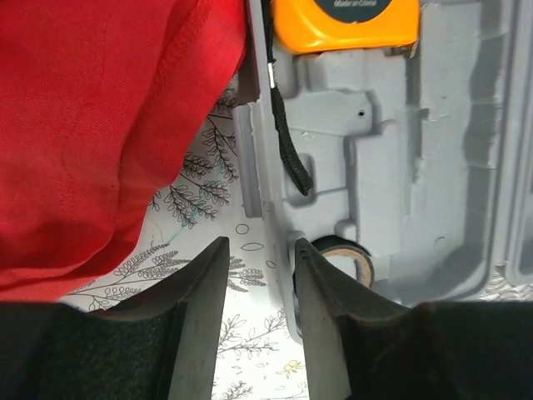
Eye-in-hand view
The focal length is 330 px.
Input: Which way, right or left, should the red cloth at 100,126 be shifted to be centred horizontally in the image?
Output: right
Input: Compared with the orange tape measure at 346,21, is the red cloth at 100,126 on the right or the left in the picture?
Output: left
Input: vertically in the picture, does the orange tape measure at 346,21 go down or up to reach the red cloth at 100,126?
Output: down
